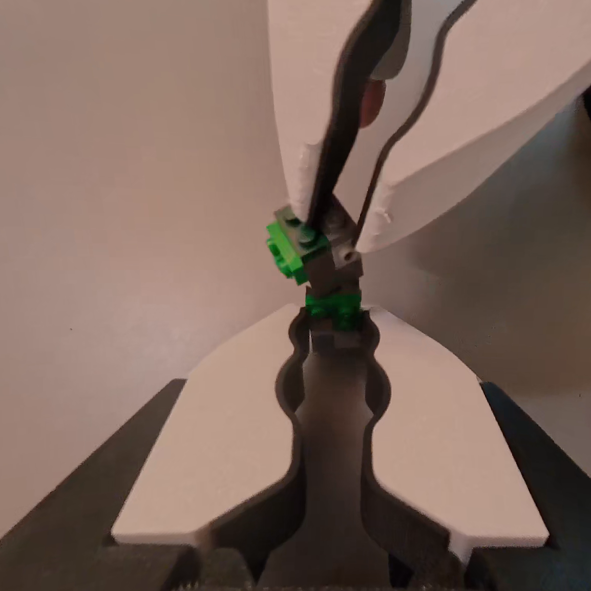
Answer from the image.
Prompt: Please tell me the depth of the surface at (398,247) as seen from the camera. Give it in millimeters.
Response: about 169 mm

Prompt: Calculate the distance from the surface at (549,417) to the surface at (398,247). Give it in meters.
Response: about 0.086 m

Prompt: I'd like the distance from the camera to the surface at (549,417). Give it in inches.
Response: about 5.2 in

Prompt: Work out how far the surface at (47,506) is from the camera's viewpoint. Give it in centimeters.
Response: about 6.7 cm

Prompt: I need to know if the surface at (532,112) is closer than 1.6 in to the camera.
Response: no

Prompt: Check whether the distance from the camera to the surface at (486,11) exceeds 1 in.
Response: yes

